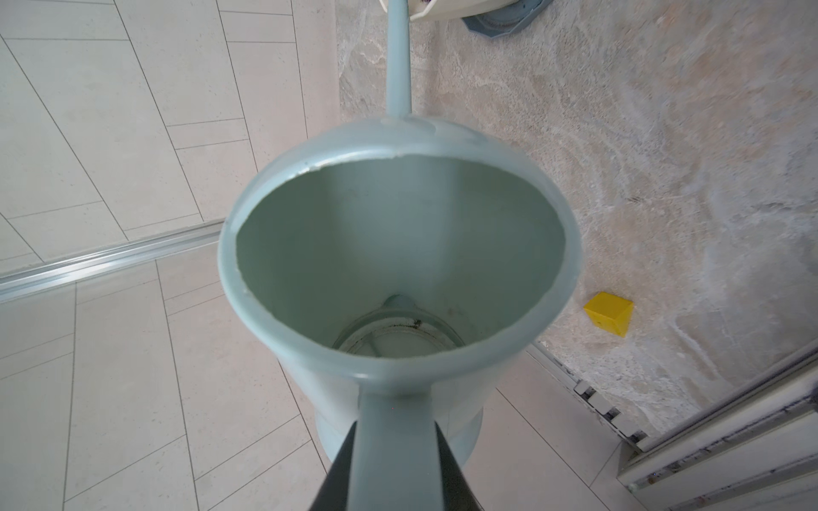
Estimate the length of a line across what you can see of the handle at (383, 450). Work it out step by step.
True size ≈ 1.6 cm
Opposite edges: (352, 450), (438, 450)
Size in pixels = 438 − 352 = 86 px
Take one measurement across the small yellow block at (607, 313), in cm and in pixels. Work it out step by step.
True size ≈ 3.3 cm
Opposite edges: (602, 328), (614, 295)
Size in pixels = √((614 − 602)² + (328 − 295)²) = 35 px
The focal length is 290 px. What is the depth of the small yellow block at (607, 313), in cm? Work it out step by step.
Distance = focal length × true size / size in pixels = 290 × 3.3 / 35 = 27.3 cm
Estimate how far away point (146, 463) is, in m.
0.33
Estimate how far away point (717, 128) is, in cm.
20.2
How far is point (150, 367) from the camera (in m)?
0.41
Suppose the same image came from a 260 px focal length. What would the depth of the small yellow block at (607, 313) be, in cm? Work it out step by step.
Distance = focal length × true size / size in pixels = 260 × 3.3 / 35 = 24.5 cm
